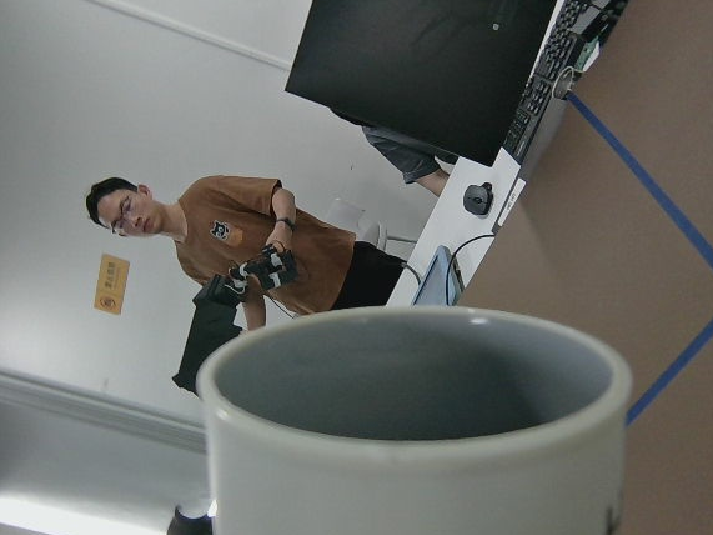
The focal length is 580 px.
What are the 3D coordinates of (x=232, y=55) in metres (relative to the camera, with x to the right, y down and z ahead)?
(-0.548, -0.940, 2.551)

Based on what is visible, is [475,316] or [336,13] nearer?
[475,316]

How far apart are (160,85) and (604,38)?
2260 millimetres

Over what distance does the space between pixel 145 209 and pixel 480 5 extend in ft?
5.727

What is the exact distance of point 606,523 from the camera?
10.4cm

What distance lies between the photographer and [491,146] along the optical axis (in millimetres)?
821

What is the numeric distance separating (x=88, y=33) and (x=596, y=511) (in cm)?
288.6

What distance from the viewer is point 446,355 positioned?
0.153m

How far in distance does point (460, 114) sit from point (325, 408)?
0.709 meters

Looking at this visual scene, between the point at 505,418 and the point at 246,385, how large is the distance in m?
0.067

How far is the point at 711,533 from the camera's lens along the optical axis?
35.6cm

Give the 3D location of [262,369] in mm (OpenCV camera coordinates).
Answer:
(-23, 25, 141)

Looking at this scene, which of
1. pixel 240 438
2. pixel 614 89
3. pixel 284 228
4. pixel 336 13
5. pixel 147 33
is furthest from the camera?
pixel 147 33

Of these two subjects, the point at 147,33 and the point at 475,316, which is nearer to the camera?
the point at 475,316

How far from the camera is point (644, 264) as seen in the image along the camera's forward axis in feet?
1.623

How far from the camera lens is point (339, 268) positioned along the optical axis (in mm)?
2131

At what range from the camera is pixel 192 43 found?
252.4cm

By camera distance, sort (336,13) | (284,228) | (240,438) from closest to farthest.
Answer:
(240,438) < (336,13) < (284,228)

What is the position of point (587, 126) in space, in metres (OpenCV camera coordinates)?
(0.266, -0.162, 0.660)

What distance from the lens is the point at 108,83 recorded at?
2.617 metres

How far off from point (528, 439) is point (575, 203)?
0.603 m

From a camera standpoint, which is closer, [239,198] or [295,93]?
[295,93]

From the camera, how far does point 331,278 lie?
212.7cm
